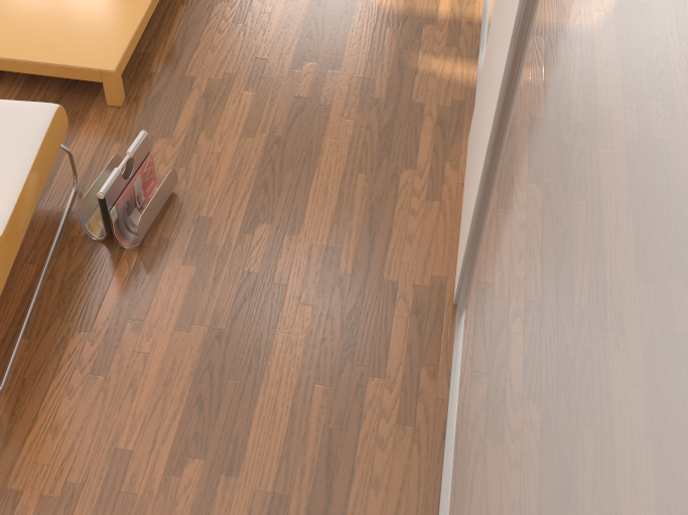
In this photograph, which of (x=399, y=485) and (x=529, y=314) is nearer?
(x=529, y=314)

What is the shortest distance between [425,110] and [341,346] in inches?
40.3

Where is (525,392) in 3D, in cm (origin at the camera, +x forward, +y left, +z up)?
(111, -22, -17)

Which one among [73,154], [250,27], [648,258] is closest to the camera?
[648,258]

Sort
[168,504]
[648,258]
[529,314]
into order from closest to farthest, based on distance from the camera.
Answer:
[648,258]
[529,314]
[168,504]

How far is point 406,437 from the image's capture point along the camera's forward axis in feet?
7.22

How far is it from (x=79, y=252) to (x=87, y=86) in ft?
2.56

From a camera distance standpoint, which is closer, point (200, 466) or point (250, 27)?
point (200, 466)

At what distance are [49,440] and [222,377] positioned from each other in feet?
1.48

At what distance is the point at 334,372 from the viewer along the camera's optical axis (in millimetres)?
2317

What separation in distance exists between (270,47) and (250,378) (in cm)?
143

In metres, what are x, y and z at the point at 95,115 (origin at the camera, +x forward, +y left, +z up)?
(2.95, 0.83, 0.48)

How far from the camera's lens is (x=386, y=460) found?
7.07 ft

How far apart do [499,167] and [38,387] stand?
1269 mm

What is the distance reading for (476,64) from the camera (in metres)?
3.21

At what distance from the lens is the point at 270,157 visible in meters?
2.85

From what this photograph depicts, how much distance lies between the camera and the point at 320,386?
2.29m

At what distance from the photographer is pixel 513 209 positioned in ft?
5.02

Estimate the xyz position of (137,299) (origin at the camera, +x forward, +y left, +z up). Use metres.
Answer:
(2.45, 0.57, -0.12)

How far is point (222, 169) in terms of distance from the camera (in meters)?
2.80

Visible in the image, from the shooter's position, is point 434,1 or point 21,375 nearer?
point 21,375

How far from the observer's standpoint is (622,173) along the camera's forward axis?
29.9 inches

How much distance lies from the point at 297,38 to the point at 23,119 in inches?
47.5
